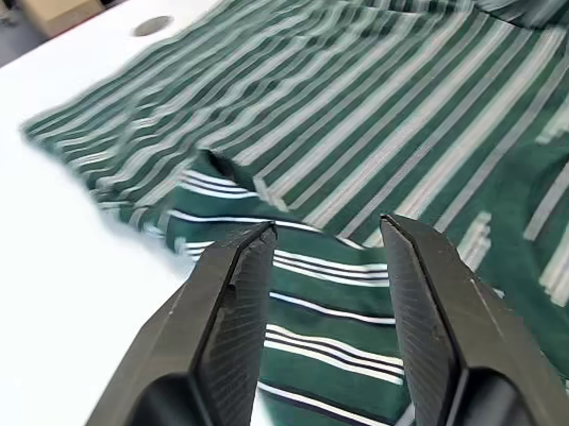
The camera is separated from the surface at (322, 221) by 22.1 cm.
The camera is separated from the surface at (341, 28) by 36.2 cm.
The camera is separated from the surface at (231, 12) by 43.6 cm.
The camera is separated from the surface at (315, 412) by 15.0 cm.
